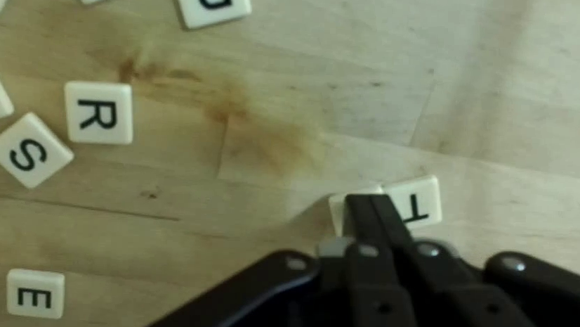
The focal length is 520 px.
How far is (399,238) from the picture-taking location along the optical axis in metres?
0.137

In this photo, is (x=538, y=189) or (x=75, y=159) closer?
(x=75, y=159)

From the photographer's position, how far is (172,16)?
0.479 feet

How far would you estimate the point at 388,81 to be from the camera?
0.531ft

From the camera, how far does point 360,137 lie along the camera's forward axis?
0.169m

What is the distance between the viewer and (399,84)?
0.533 ft

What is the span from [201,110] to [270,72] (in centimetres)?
2.4

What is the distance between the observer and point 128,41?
5.81 inches

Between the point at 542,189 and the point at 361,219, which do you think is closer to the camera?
the point at 361,219

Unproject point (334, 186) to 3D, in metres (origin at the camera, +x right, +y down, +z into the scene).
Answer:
(0.015, 0.008, 0.176)

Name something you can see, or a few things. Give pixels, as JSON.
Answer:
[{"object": "block", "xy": [336, 210]}]

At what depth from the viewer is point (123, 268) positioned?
0.183 m

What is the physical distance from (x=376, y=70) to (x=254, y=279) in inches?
3.12

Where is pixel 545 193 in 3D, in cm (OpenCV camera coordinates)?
(9.1, 1.1, 18.7)

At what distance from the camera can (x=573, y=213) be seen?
192mm

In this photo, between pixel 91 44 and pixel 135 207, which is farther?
pixel 135 207

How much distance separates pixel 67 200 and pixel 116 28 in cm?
6.1

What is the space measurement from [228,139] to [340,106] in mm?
37
